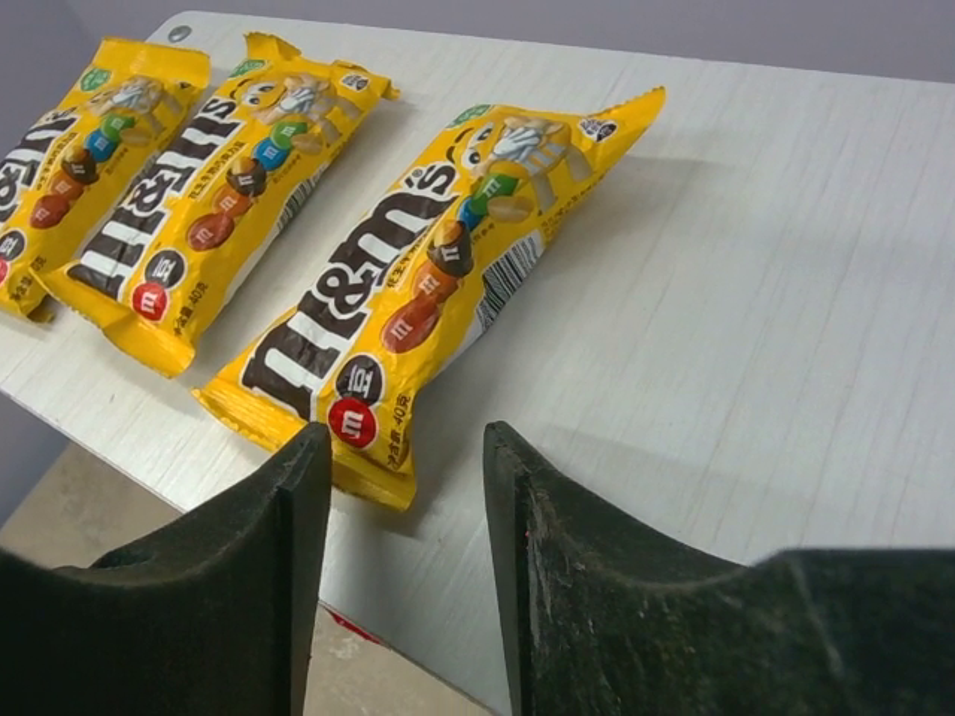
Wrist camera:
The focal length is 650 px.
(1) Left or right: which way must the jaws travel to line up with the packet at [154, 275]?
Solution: left
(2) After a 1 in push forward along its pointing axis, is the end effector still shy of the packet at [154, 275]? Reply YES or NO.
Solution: YES
